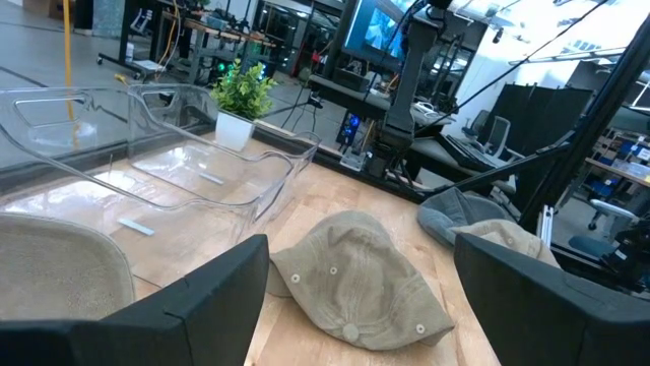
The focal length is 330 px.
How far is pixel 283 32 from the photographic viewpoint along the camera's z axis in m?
4.443

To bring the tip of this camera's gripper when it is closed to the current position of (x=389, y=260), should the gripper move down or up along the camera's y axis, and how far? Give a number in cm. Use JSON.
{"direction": "down", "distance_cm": 5.2}

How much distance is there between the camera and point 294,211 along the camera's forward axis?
0.506m

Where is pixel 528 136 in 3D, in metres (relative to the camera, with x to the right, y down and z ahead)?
(2.767, -0.687, 4.491)

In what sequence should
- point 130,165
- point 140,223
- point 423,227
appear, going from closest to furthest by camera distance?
point 140,223 < point 130,165 < point 423,227

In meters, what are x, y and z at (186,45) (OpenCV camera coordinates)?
(-1.924, -1.926, 4.450)

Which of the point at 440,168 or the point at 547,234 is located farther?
the point at 440,168

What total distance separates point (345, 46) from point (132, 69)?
4123 millimetres

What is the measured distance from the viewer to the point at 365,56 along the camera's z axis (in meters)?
1.304

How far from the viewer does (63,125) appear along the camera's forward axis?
36.6cm

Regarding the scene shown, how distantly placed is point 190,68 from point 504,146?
4.596m

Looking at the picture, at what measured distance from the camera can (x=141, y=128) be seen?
431 millimetres

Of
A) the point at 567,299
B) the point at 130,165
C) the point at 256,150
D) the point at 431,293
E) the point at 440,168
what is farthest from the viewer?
the point at 440,168

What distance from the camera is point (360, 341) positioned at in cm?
30.9

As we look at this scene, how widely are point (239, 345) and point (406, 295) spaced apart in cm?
25.7

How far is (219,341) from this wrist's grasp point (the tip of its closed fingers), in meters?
0.053

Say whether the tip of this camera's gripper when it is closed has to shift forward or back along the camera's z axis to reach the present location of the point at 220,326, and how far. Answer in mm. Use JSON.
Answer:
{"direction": "back", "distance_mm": 38}

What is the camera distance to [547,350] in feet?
0.219

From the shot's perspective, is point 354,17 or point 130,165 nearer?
point 130,165

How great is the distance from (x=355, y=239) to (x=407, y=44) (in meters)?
0.591

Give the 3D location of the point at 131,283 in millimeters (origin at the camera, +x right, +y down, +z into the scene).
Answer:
(-149, 73, 247)

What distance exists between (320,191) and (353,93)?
0.685 metres

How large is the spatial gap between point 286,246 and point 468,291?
0.337 meters

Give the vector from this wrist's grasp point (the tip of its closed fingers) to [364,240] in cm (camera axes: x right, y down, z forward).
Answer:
(2.5, 3.3, 20.8)

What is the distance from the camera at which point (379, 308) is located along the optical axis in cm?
32.1

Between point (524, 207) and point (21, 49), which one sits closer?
point (524, 207)

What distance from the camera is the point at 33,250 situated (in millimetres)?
220
